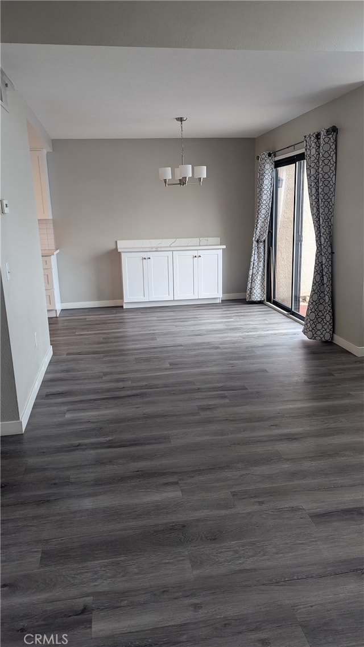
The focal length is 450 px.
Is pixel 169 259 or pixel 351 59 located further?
pixel 169 259

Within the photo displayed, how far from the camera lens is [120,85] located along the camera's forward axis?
382cm

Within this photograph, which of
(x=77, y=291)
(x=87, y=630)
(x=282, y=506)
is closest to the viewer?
(x=87, y=630)

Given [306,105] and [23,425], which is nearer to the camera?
[23,425]

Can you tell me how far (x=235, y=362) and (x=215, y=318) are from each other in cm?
186

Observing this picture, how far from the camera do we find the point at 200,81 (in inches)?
150

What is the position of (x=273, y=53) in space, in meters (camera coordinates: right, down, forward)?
(0.64, -1.89, 3.19)

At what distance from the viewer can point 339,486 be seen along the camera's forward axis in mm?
2477

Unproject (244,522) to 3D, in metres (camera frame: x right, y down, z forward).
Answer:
(0.31, 0.97, 2.21)

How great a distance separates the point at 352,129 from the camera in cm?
429

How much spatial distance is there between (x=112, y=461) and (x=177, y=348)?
89.4 inches

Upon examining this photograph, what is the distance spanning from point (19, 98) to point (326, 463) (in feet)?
12.4

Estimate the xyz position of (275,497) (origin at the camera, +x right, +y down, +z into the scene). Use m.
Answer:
(0.49, 0.92, 2.40)

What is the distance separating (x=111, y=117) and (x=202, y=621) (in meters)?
4.97

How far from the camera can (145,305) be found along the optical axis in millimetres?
7145

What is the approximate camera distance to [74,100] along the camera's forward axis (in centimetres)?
431

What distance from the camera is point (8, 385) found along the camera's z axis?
3.09 metres

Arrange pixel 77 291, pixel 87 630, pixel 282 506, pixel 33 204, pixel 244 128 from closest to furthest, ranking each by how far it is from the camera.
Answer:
pixel 87 630, pixel 282 506, pixel 33 204, pixel 244 128, pixel 77 291

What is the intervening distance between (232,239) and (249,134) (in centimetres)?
159

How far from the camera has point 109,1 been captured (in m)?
2.98

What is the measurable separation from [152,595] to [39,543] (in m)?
0.62

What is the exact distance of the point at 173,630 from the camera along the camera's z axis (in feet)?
5.43

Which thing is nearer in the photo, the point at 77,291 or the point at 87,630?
the point at 87,630
